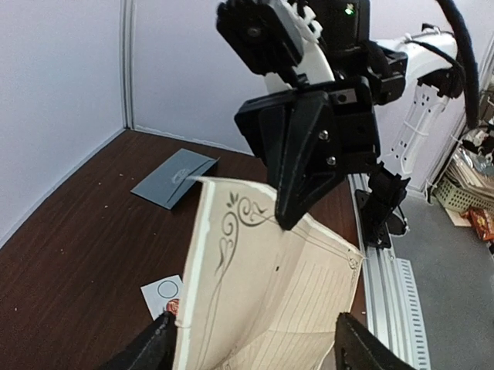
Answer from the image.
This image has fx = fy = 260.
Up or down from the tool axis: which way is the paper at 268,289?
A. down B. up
A
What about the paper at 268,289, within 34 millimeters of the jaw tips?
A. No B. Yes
A
